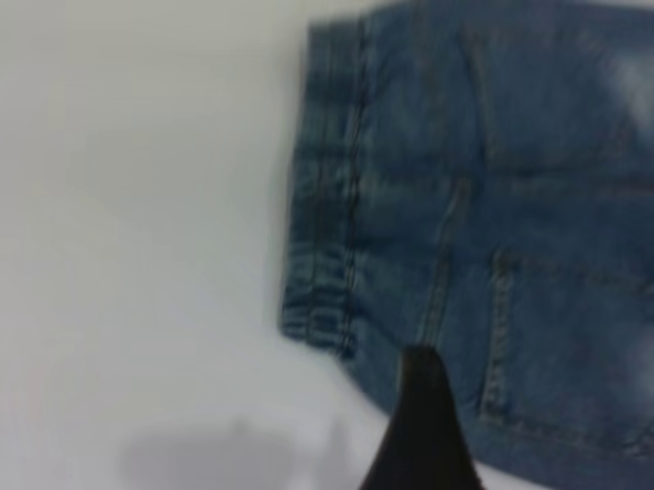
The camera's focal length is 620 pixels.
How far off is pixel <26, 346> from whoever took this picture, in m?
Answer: 0.372 m.
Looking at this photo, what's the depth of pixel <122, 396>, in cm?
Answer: 37.1 cm.
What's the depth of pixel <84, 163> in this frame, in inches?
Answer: 16.3 in.
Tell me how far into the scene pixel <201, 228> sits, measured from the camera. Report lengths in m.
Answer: 0.412 m.
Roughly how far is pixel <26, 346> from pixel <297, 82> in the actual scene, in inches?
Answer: 10.0 in.
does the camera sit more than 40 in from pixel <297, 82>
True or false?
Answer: False.
